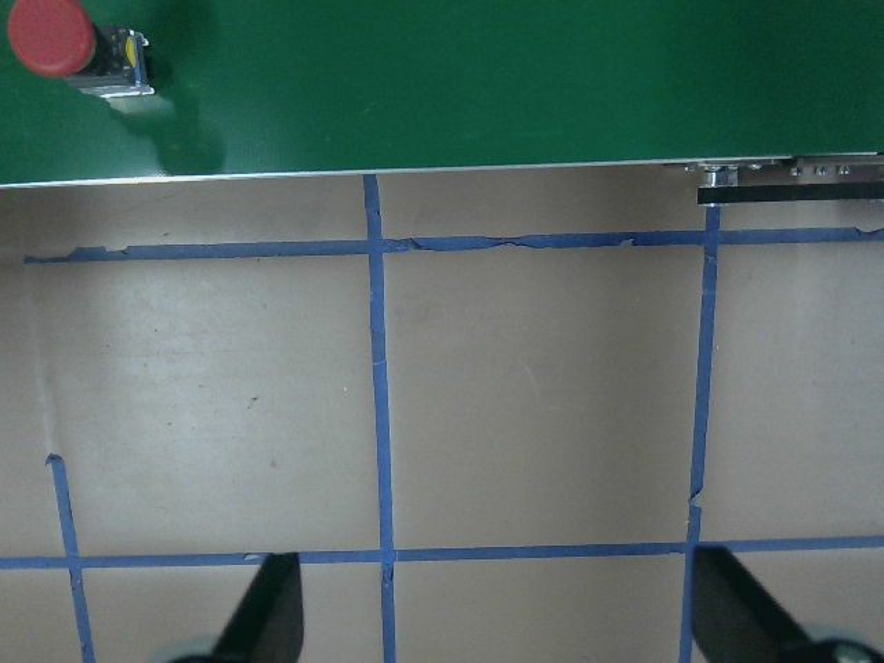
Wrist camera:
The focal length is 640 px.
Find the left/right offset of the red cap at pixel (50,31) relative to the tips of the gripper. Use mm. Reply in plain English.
With respect to the gripper tips, the lateral displacement of the red cap at pixel (50,31) is 200 millimetres left.

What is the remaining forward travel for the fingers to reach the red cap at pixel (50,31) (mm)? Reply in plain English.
The forward distance from the fingertips along the tool axis to the red cap at pixel (50,31) is 163 millimetres.

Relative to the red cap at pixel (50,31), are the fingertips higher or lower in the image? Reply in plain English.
In the image, the fingertips appear lower than the red cap at pixel (50,31).

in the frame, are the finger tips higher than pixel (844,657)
Yes.

